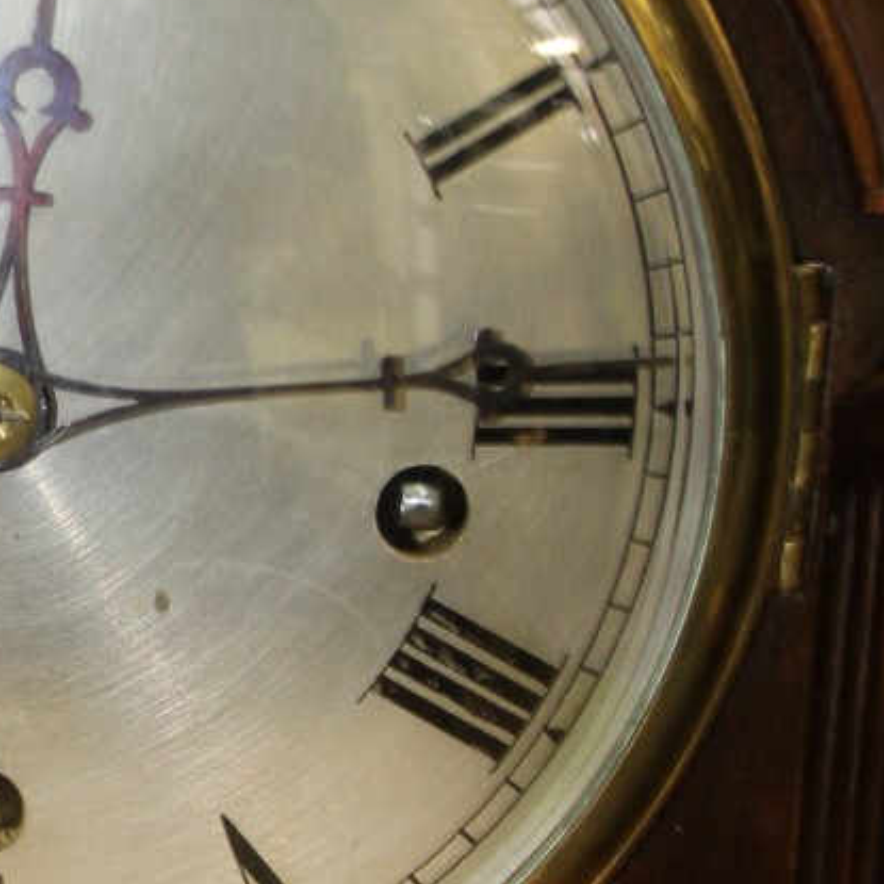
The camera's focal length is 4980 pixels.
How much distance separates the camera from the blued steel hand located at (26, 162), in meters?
0.625

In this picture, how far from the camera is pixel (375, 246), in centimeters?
62.6

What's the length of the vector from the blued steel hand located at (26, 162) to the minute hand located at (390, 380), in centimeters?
5.4

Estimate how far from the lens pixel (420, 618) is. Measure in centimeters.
63.8

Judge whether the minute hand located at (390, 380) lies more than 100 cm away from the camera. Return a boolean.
False

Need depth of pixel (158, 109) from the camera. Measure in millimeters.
624

